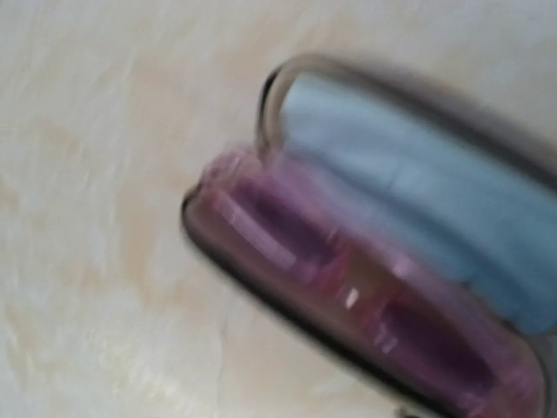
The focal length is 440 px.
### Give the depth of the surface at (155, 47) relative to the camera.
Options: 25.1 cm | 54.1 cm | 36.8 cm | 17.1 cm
25.1 cm

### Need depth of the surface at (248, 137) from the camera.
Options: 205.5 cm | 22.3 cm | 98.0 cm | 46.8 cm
22.3 cm

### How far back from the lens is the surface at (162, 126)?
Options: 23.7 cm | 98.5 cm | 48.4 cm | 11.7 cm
23.7 cm

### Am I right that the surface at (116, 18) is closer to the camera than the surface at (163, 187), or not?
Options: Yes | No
No

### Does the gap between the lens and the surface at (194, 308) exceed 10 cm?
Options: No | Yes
Yes

